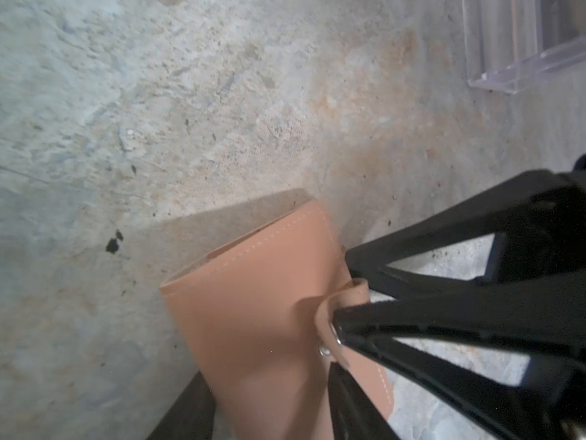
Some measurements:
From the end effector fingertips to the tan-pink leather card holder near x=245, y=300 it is 3 centimeters.
